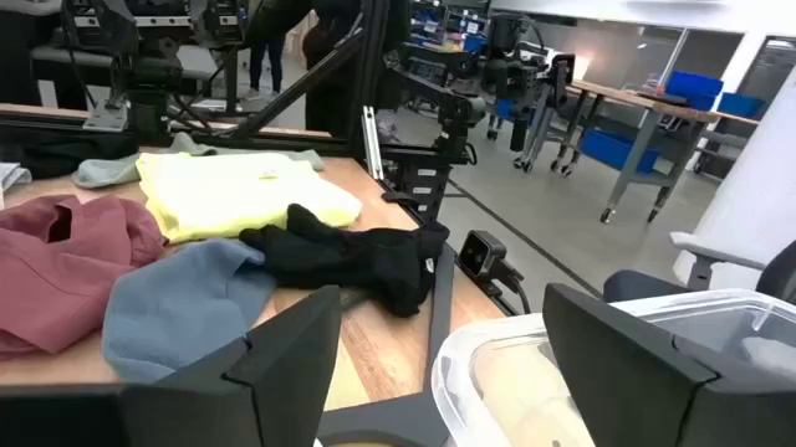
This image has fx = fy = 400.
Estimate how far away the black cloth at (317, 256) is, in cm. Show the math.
Actual span ≈ 18.0 cm
Opposite edges: (253, 248), (432, 271)
Apparent span = √((432 − 253)² + (271 − 248)²) = 180 px
Distance from the camera = focal length × actual span / apparent span = 400 × 18.0 / 180 = 40.0 cm
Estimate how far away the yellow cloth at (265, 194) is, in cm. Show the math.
Actual span ≈ 24.2 cm
Opposite edges: (148, 199), (346, 192)
Apparent span = √((346 − 148)² + (199 − 192)²) = 198 px
Distance from the camera = focal length × actual span / apparent span = 400 × 24.2 / 198 = 48.9 cm
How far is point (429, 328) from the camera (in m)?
0.385
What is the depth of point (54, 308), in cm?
28.4
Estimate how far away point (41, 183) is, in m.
0.481
